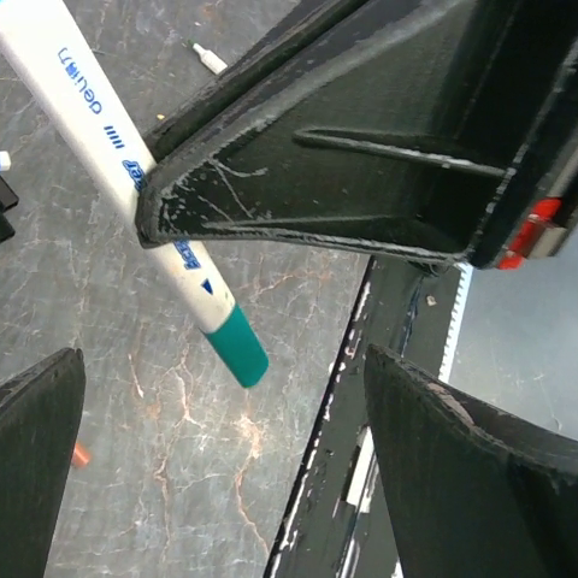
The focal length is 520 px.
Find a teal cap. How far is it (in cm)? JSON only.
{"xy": [233, 340], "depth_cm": 14.0}
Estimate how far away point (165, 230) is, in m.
0.107
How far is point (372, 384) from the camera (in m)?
0.135
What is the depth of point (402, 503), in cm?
11.3
